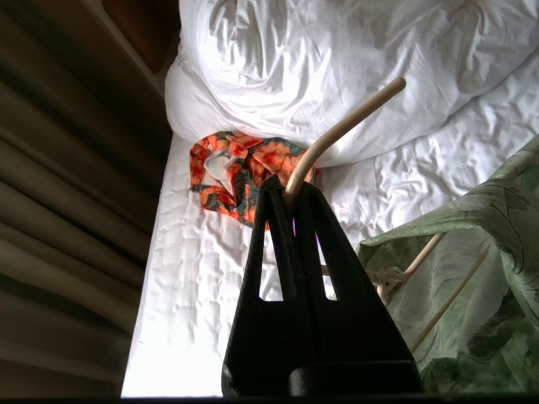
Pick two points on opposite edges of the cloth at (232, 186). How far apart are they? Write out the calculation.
True span ≈ 22.4 cm
Edges: (222, 213), (253, 137)
Span in pixels = √((253 - 222)² + (213 - 137)²) = 82 px
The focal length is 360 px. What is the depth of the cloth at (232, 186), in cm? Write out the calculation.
Depth = focal length × true span / span in pixels = 360 × 22.4 / 82 = 98.3 cm
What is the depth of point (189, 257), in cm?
98.6
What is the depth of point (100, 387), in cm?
158.1
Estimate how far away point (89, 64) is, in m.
1.80
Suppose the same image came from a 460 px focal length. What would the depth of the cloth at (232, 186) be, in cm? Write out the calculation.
Depth = focal length × true span / span in pixels = 460 × 22.4 / 82 = 125.7 cm
